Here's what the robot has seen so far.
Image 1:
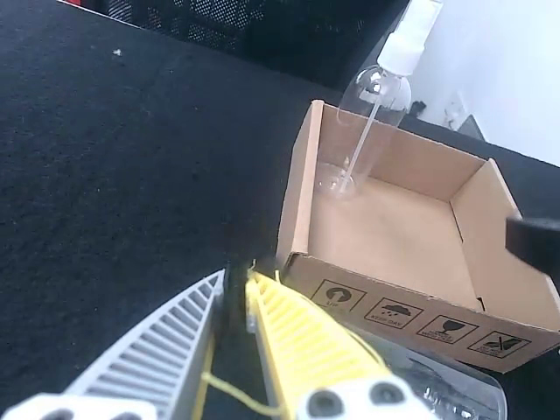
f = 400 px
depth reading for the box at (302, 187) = 0.227 meters
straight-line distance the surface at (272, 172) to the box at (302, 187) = 0.087 meters
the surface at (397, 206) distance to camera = 0.321 meters
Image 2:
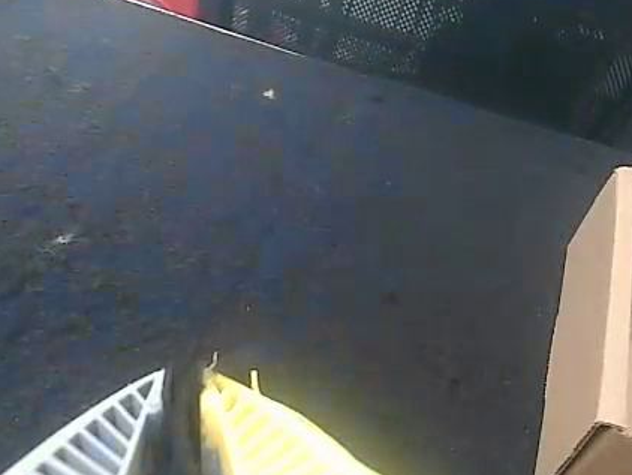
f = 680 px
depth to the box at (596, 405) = 0.208 meters
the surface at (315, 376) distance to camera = 0.261 meters
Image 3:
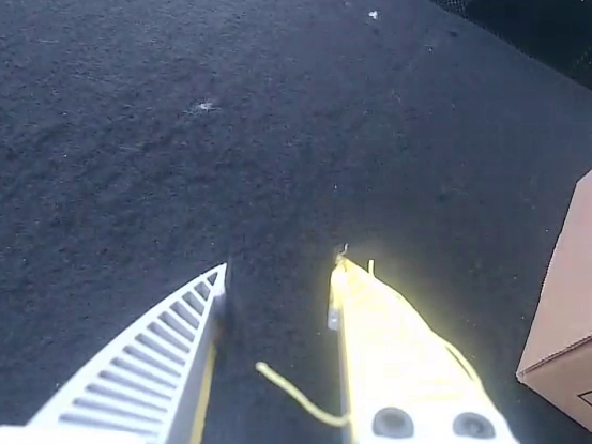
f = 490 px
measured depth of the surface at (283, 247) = 0.228 meters
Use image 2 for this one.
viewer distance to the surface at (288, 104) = 0.399 meters
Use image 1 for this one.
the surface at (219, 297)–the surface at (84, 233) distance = 0.148 meters
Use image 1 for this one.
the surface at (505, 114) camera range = 1.153 meters
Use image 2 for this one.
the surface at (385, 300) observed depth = 0.298 meters
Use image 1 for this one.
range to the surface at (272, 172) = 0.311 meters
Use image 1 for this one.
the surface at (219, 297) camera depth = 0.118 meters
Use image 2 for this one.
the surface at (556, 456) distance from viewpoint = 0.228 meters
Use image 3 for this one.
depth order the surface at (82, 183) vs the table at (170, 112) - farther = the table at (170, 112)
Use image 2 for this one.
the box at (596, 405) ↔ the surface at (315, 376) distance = 0.097 meters
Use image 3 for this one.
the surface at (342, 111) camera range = 0.292 meters
